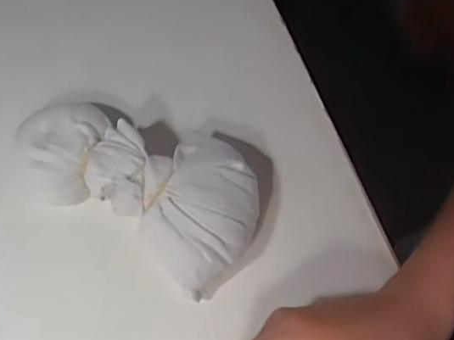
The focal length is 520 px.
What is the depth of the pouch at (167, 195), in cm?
32.4
